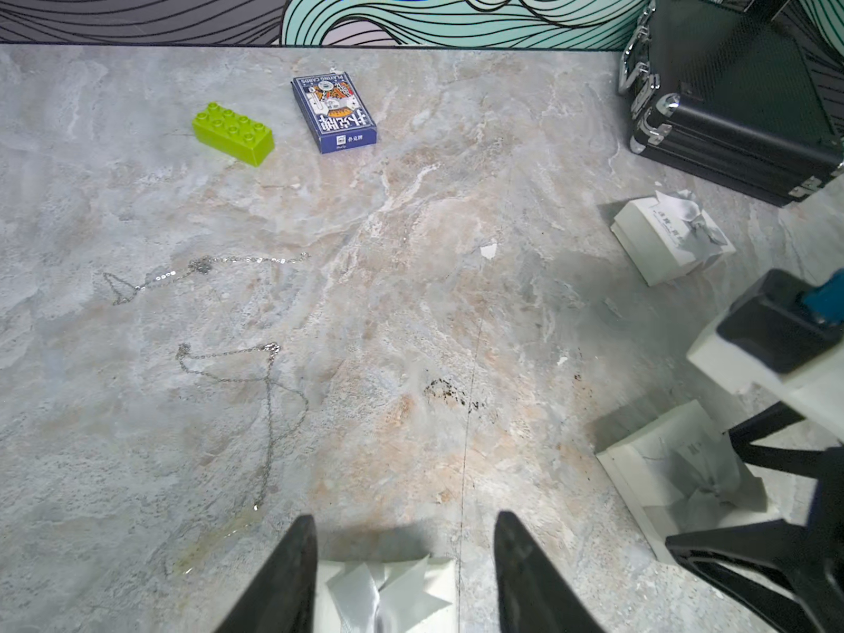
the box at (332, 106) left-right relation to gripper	left
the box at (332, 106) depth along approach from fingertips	35 cm
